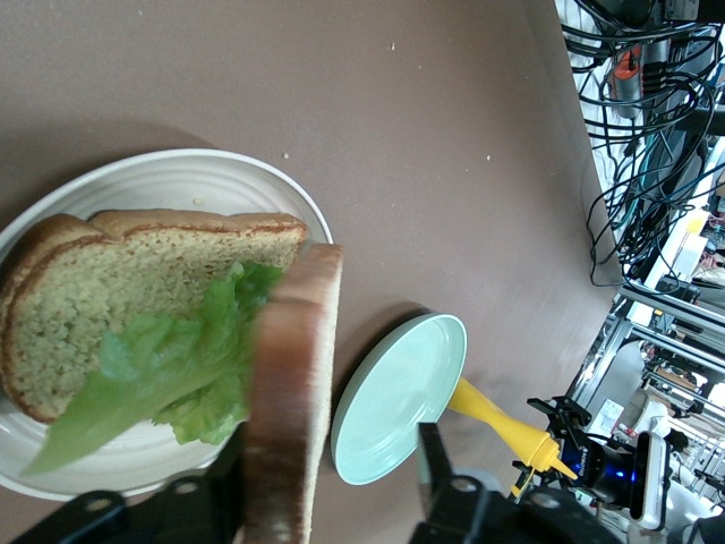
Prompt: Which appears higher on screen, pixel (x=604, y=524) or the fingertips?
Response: The fingertips.

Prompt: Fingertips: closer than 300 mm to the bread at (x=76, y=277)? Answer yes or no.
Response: Yes.

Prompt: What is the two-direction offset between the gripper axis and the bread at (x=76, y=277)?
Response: Left 110 mm, up 61 mm.

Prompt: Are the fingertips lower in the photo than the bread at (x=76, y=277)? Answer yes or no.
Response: Yes.

